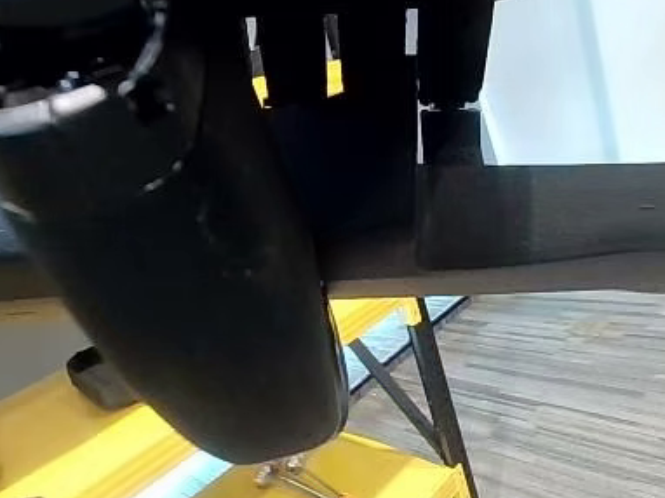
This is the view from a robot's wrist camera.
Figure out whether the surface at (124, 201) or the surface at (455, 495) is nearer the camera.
The surface at (124, 201)
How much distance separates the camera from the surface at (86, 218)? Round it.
7 cm
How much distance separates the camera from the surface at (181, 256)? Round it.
7 cm
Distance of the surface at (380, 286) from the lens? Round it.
11 cm
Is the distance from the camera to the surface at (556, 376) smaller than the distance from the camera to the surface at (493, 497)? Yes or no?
No
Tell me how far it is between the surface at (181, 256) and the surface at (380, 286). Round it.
5 cm
